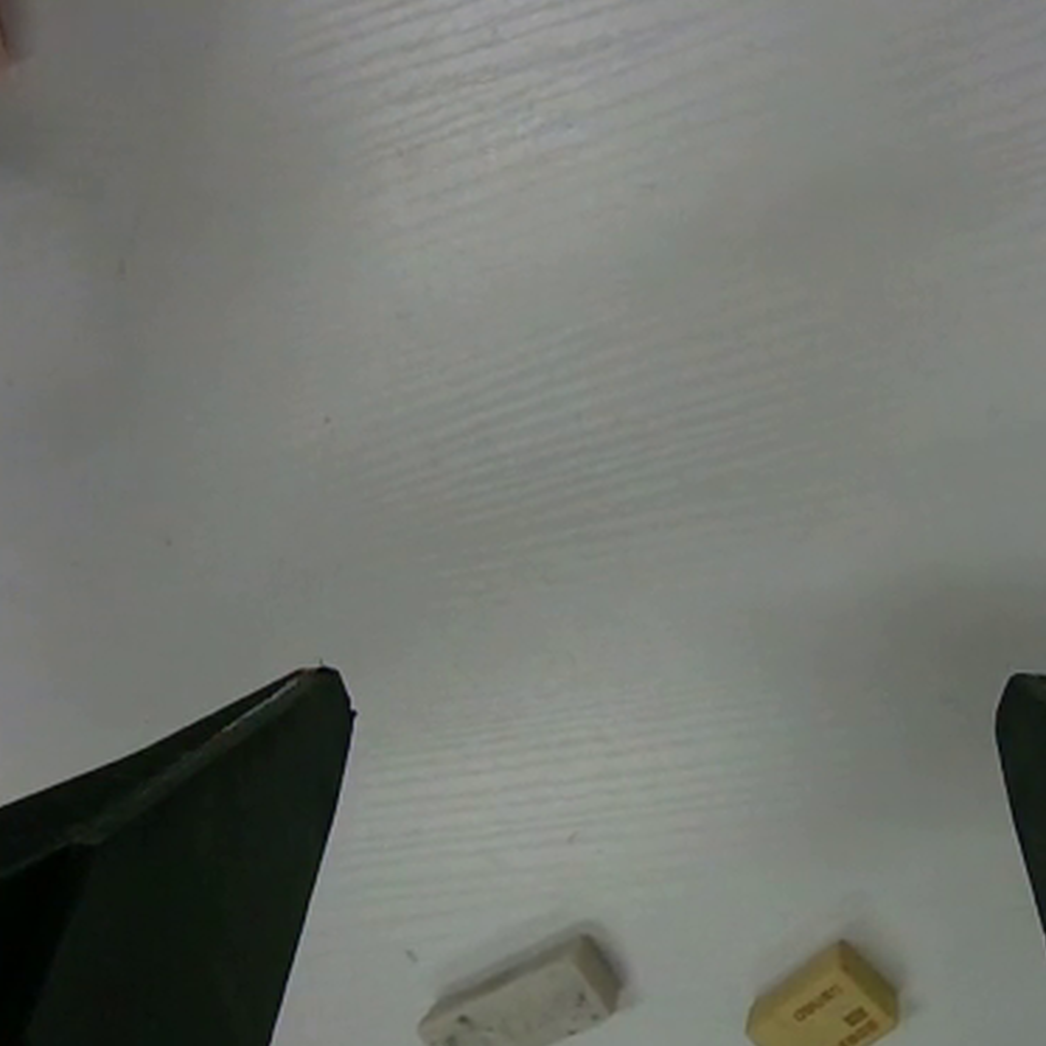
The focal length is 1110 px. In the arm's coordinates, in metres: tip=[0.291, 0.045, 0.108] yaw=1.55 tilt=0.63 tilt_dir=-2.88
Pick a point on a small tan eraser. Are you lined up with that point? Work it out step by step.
Small tan eraser: at (834, 1008)
Where the gripper would land if lowered straight down: (766, 519)
Offset right in the image ≈ 0.019 m
Offset up in the image ≈ -0.118 m
Image right, in the arm's axes = (cos(yaw), sin(yaw)) = (cos(1.55), sin(1.55)) = (0.021, 1.000)
Image up, in the arm's axes = (-sin(yaw), cos(yaw)) = (-1.000, 0.021)
Move = offset right * image right + offset up * image up = 0.019 * (0.021, 1.000) + (-0.118) * (-1.000, 0.021) = (0.118, 0.017) m
New position = tip + move = (0.291, 0.045) + (0.118, 0.017) = (0.409, 0.062) m
Length of the move = sqrt(0.118^2 + 0.017^2) = 0.119 m
Lined up (within 0.02 m)? 0.119 >= 0.02, so no
